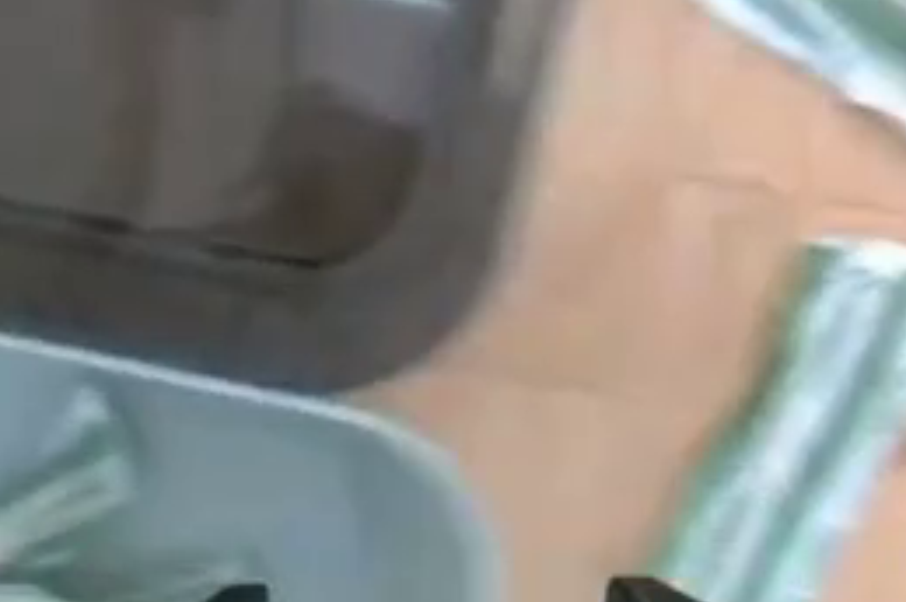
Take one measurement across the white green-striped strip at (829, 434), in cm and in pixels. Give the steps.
Physical size ≈ 3.1 cm
Opposite edges: (752, 396), (887, 463)
Size in pixels = √((887 − 752)² + (463 − 396)²) = 151 px
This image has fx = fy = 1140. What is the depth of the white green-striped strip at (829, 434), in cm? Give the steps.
Depth = focal length × physical size ÷ size in pixels = 1140 × 3.1 ÷ 151 = 23.4 cm
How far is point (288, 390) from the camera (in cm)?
14.3
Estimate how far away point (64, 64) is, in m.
0.214
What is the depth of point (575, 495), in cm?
22.6
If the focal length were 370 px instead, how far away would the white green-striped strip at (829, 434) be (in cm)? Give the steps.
Depth = focal length × physical size ÷ size in pixels = 370 × 3.1 ÷ 151 = 7.6 cm
